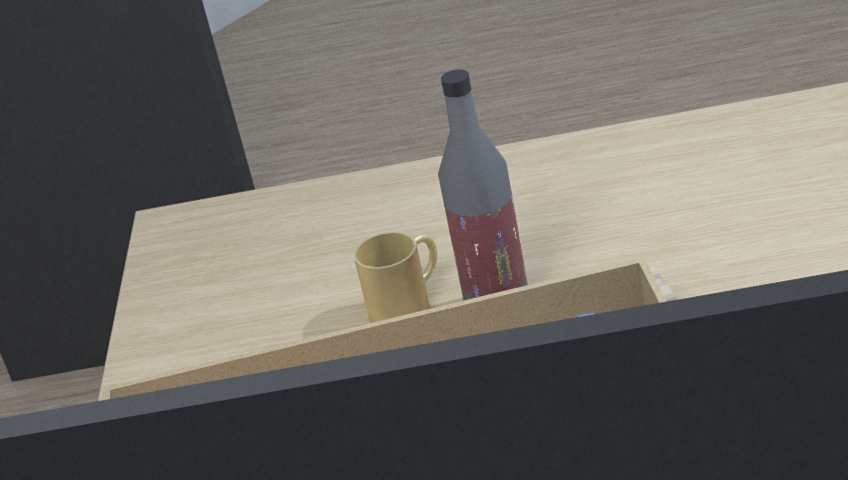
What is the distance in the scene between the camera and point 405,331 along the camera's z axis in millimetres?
1676

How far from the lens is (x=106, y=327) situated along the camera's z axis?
116.62 inches

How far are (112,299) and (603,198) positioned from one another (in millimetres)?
1291

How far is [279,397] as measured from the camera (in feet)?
2.920

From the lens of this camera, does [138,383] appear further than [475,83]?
No

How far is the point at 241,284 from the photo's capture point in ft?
6.311

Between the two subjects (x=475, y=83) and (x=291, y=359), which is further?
(x=475, y=83)

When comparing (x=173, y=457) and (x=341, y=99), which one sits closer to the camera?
(x=173, y=457)

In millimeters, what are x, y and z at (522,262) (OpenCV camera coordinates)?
(111, 25, 1741)

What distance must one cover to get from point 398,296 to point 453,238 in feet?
0.333

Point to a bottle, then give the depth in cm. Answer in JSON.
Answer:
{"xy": [477, 199], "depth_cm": 166.1}

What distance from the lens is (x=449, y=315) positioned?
1674mm

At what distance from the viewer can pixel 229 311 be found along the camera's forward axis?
6.164 feet

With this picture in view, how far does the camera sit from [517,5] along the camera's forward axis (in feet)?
13.243

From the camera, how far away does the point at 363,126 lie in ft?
11.934

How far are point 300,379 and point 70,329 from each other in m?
2.157

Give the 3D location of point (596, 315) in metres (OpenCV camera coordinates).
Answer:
(0.099, 0.044, 0.893)

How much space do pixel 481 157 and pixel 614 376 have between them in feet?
2.544
